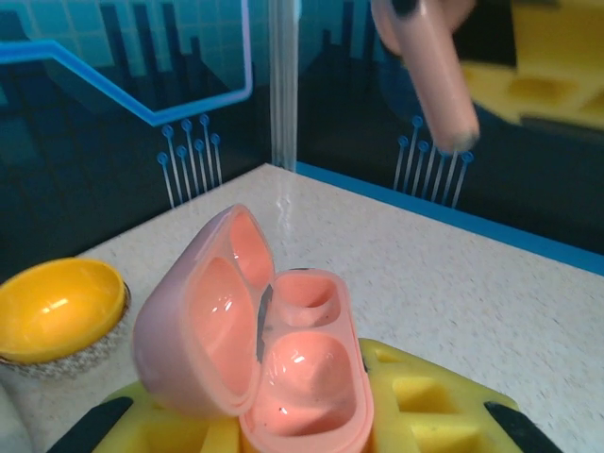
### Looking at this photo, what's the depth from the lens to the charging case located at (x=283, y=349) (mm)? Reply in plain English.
The distance between the lens and the charging case located at (x=283, y=349) is 68 millimeters.

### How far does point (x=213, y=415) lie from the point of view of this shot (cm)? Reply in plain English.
The distance from the camera to point (x=213, y=415) is 5.6 centimeters.

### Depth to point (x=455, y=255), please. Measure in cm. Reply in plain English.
In camera coordinates, point (x=455, y=255) has a depth of 51.6 centimeters.

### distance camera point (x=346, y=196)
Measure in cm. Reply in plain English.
In this image, the depth of point (x=346, y=196) is roughly 65.6 centimeters.

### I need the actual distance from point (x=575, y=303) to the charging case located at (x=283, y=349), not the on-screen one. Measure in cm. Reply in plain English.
The direct distance between point (x=575, y=303) and the charging case located at (x=283, y=349) works out to 50.5 centimeters.

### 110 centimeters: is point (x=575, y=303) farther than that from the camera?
No

